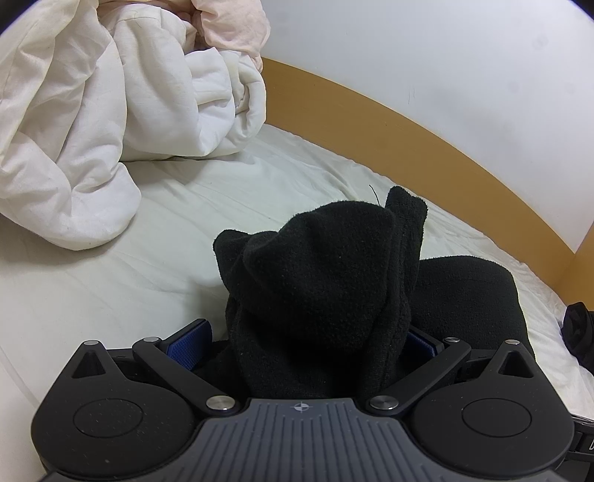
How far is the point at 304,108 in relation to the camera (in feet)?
2.712

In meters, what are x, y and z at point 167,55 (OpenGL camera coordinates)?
(-0.119, 0.183, -0.182)

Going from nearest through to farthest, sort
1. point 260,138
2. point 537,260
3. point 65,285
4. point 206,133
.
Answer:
point 65,285
point 206,133
point 260,138
point 537,260

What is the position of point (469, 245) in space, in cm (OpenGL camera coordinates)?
(47.2, 2.7, -66.5)

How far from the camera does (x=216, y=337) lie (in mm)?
155

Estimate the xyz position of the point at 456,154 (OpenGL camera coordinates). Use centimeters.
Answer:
(56.0, 35.8, -82.2)

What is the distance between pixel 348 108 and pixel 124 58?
78.5 centimetres

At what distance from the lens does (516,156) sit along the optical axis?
31.49 inches

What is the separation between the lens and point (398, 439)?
46 millimetres

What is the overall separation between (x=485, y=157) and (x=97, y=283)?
115.2 centimetres

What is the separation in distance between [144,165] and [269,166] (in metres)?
0.225

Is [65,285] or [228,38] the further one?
[228,38]

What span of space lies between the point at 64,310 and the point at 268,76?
92.3 centimetres

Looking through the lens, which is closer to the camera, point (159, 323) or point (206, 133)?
point (159, 323)

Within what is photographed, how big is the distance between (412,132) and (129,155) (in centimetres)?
86.2

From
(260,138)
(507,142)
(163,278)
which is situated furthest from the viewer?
(507,142)

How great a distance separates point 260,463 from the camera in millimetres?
41

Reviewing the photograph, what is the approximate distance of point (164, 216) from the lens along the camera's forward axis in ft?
0.758

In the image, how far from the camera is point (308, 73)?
0.771 meters

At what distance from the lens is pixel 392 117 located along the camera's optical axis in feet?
2.629

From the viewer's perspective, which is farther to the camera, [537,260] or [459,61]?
[537,260]

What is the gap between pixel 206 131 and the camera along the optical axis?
0.931ft

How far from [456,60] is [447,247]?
0.733 metres
